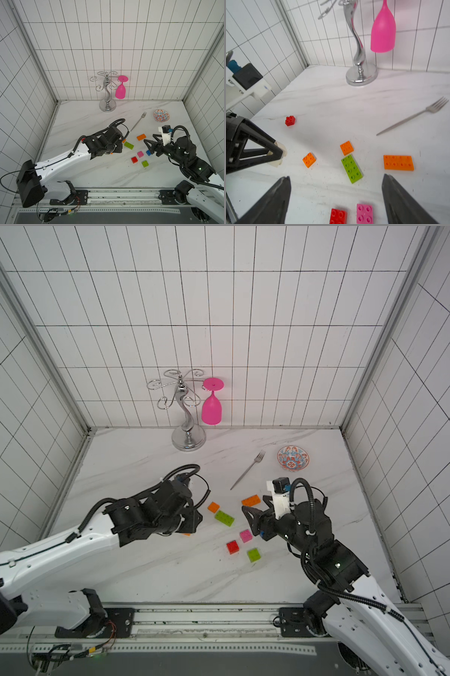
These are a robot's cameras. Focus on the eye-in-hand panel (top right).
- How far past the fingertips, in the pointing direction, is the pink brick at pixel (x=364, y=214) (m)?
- 0.078 m.
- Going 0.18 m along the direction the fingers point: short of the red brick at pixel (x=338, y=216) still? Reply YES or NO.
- NO.
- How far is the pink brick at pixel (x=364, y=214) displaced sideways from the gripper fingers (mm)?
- 57 mm to the right.
